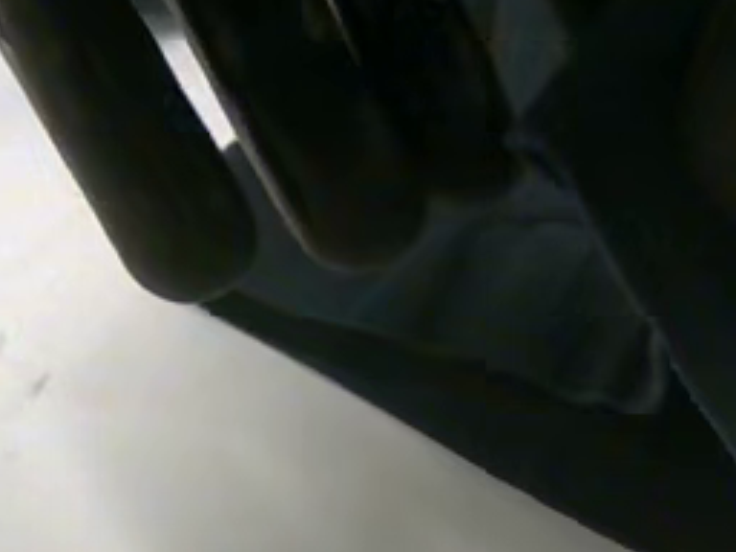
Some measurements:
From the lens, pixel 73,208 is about 13.1 inches away.
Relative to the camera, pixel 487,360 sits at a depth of 9.2 inches.
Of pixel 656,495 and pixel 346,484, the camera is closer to pixel 656,495.
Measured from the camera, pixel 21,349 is 11.7 inches away.
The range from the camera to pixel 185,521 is 9.5 inches.
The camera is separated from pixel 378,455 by 9.2 inches.
